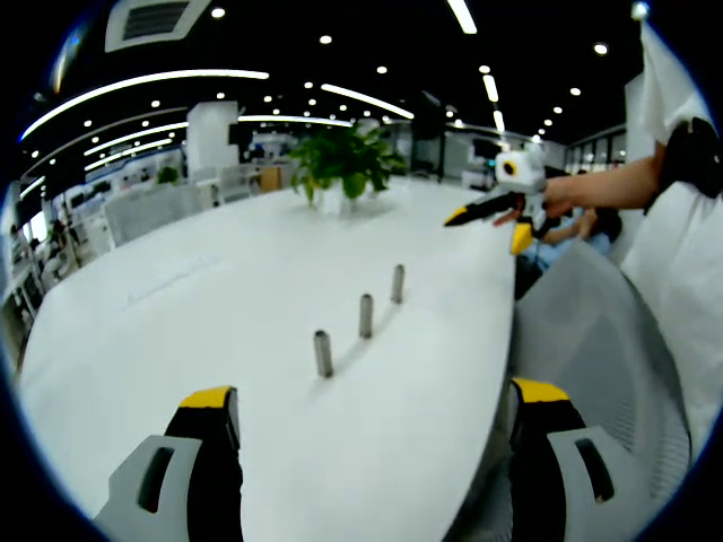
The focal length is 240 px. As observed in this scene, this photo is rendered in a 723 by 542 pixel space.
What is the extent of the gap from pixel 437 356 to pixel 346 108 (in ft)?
21.592

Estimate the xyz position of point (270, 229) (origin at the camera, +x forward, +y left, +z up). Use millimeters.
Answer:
(631, 279, 133)

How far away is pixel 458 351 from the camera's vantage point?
0.267 m

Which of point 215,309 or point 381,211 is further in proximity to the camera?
point 381,211

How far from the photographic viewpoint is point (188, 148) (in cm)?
367.7

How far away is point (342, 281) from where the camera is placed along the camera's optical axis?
0.400m

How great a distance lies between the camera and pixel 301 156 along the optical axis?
2.408ft

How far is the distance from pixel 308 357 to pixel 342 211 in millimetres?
605

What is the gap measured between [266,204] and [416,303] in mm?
831

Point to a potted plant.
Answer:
(345, 164)

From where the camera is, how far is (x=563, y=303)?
23.9 centimetres

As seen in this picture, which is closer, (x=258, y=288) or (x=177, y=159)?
(x=258, y=288)

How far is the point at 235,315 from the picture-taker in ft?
1.002

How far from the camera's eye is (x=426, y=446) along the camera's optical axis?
165mm

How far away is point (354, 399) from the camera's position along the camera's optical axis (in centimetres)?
21.0

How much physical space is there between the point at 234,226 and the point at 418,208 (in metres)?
0.672

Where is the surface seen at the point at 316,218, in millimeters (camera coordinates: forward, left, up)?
(731, 165, 184)

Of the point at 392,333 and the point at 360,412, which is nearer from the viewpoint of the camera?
the point at 360,412
